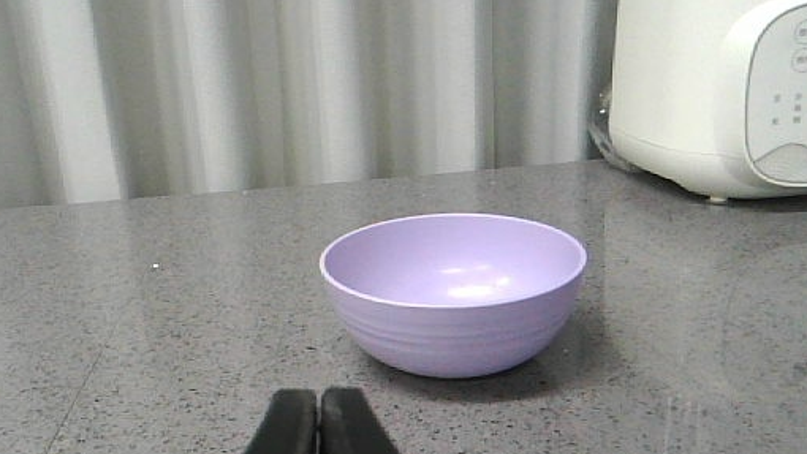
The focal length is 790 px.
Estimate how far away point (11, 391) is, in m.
0.434
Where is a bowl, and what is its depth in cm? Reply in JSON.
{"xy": [453, 263], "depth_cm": 46.6}
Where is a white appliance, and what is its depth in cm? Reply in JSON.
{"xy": [720, 54], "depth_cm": 57.3}
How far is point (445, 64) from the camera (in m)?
0.780
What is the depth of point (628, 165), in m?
0.731
